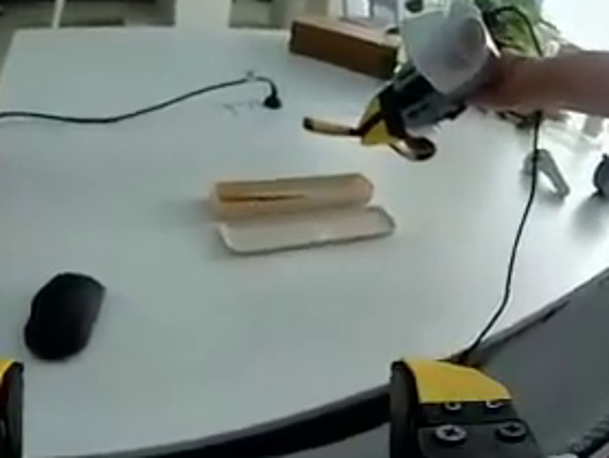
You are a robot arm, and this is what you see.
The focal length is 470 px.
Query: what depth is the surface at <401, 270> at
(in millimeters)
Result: 572
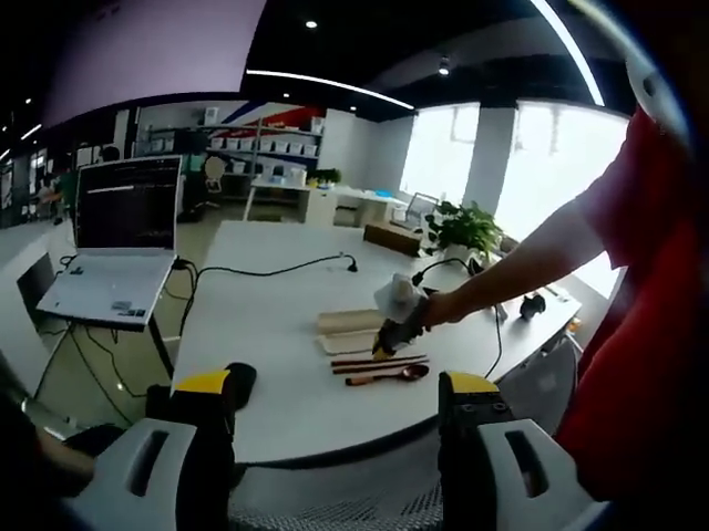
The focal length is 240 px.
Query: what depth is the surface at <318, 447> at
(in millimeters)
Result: 277
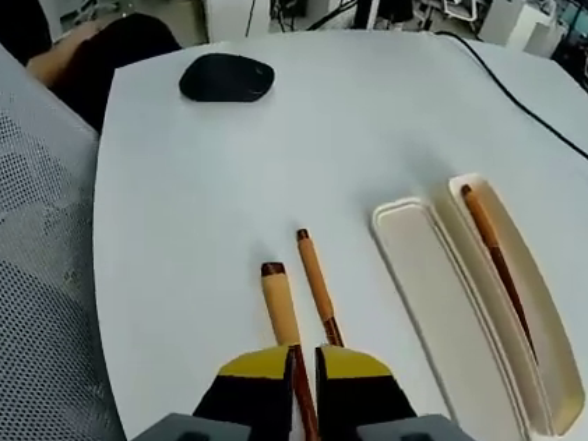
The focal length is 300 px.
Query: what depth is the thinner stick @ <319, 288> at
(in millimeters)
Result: 185
